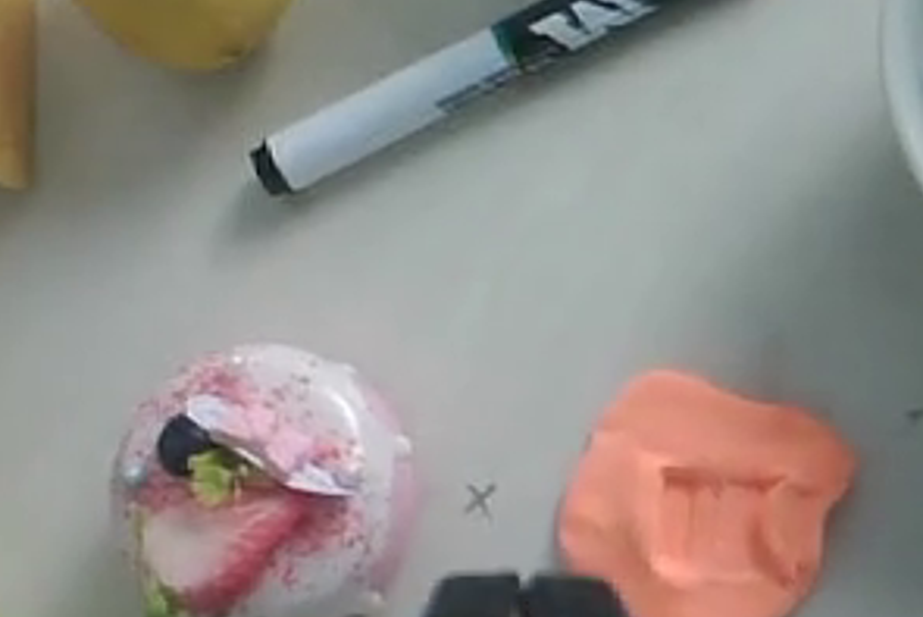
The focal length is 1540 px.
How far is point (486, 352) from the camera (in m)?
0.39
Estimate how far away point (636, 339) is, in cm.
37.8
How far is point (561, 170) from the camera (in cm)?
39.2
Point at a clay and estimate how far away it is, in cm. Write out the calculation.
Pixel: (705, 521)
Endpoints: (608, 411), (800, 604)
Apparent size = √((800 - 608)² + (604 - 411)²) = 272 px
Physical size ≈ 6.4 cm
Distance from the camera = focal length · physical size / apparent size = 1540 · 6.4 / 272 = 36.2 cm
